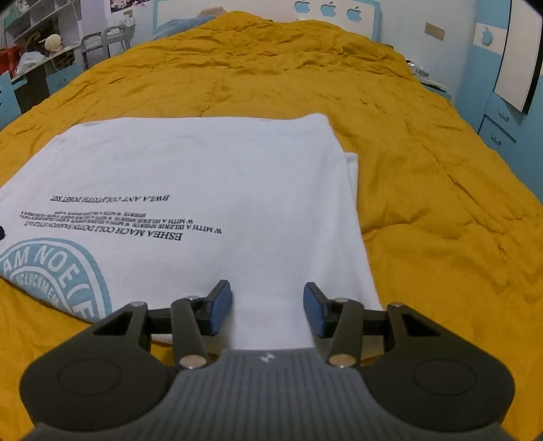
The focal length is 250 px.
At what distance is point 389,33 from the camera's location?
1175 mm

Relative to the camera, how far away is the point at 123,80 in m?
0.649

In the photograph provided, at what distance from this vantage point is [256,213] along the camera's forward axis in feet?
0.550

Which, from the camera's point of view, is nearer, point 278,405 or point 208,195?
point 278,405

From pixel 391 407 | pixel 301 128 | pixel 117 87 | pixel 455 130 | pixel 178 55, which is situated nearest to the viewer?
pixel 391 407

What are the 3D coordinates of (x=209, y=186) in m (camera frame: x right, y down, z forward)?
(-0.045, -0.033, 0.191)

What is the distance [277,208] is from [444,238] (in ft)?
0.530

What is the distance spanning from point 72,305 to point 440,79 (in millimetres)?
2202

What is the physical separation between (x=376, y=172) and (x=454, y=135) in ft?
1.039

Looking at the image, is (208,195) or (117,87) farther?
(117,87)

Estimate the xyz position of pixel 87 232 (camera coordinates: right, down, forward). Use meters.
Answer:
(-0.138, 0.003, 0.159)

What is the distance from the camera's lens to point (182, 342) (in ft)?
0.221

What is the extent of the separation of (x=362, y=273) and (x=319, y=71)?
68.0 cm

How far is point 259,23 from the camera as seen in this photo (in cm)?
94.3

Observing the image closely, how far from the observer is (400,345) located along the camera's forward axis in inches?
2.44

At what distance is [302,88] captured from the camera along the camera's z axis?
0.464m

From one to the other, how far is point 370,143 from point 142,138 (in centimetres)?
29.2

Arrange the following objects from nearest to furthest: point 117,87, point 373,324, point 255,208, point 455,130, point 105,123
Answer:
point 373,324
point 255,208
point 105,123
point 455,130
point 117,87

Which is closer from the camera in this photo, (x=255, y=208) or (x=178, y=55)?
(x=255, y=208)

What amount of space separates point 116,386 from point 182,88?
603mm

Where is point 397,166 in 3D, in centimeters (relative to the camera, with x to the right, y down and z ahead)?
(15.1, -7.2, 26.2)

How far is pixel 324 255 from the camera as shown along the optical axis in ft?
0.472

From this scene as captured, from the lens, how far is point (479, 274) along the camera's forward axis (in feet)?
0.518
